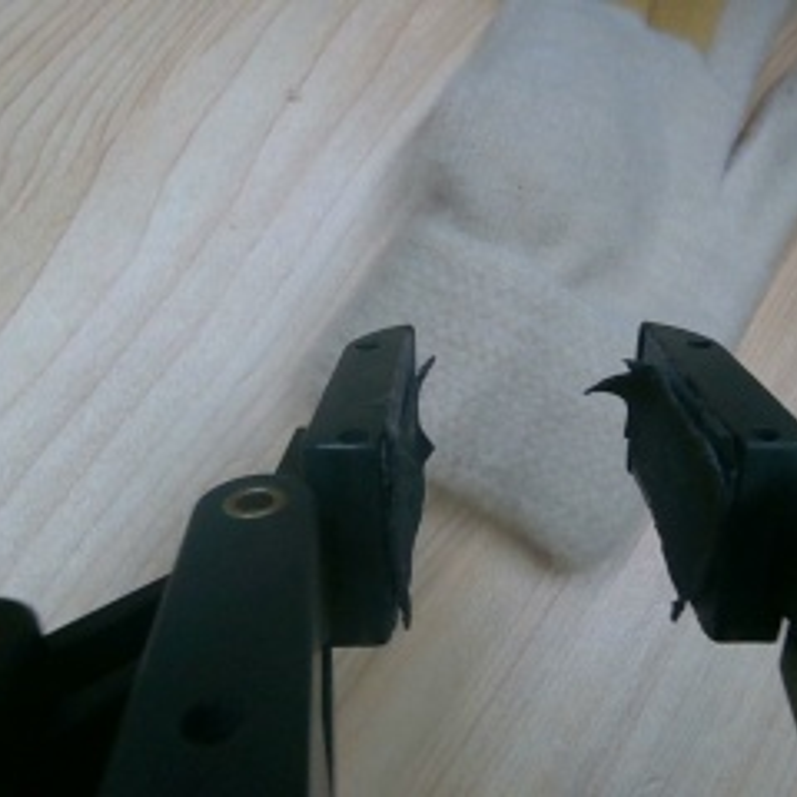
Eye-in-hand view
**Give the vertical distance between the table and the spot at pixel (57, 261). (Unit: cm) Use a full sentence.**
The spot at pixel (57, 261) is 0.0 cm above the table.

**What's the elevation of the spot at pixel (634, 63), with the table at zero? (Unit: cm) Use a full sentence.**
The spot at pixel (634, 63) is 1.7 cm above the table.

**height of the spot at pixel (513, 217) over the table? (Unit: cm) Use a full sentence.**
The spot at pixel (513, 217) is 1.7 cm above the table.

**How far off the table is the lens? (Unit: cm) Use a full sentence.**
The lens's height over the table is 15.8 cm.

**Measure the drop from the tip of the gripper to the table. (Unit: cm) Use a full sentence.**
To bring its tips level with the table, the hand must descend 5.4 cm.

